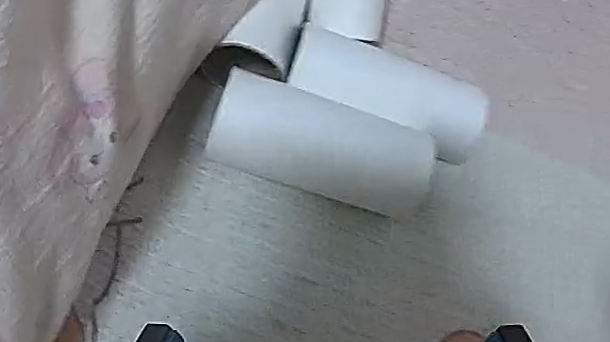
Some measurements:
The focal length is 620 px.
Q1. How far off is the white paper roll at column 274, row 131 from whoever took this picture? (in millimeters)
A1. 287 mm

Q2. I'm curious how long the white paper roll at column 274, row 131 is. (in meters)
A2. 0.112 m

